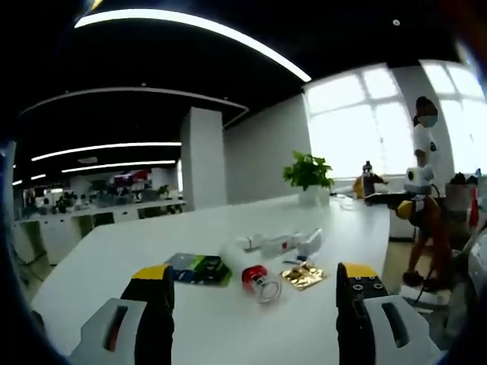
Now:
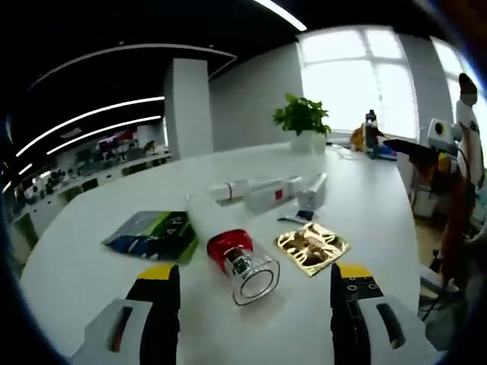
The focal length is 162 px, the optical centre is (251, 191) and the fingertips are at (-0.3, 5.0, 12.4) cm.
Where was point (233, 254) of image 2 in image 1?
[256, 277]
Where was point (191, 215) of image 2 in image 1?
[226, 257]
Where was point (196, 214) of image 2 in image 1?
[231, 256]
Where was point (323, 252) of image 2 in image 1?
[310, 279]
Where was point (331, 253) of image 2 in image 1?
[315, 279]
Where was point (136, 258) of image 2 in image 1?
[183, 283]
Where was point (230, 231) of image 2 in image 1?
[255, 265]
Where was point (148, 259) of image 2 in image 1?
[195, 284]
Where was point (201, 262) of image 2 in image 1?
[235, 286]
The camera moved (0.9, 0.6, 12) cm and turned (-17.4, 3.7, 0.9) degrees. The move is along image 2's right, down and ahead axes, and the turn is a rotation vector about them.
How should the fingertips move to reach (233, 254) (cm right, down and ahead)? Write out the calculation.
Match in image 1: (256, 277)
Lens distortion: too large to triangulate
Depth ≈ 11.6 cm
Right of the camera ≈ -1.4 cm
Down from the camera ≈ 4.7 cm
Offset = (right, down, depth) - fingertips = (-1.4, 4.7, 11.6) - (-0.3, 5.0, 12.4) = (-1.1, -0.3, -0.8) cm
Between the fingers? yes
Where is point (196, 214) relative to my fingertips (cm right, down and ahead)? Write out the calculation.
Match in image 1: (231, 256)
Lens distortion: small
With the camera's turn undone = (231, 256) rotated by (17.4, -3.7, -0.9) degrees = (223, 204)
Shift in x = 223 - 196 = 27 px
Pixels from centre = 223 - 251 = -28 px
Depth = (focal length · move right - pixels from centre · move ahead) / shift = (162 · 0.9 - (-28) · 12) / 27 = (145.8 - (-336)) / 27 = 481.8 / 27 = 17.8 cm
Right of the camera ≈ -6.4 cm
Down from the camera ≈ 2.6 cm
Offset = (right, down, depth) - fingertips = (-6.4, 2.6, 17.8) - (-0.3, 5.0, 12.4) = (-6.1, -2.4, 5.4) cm
Between the fingers? no
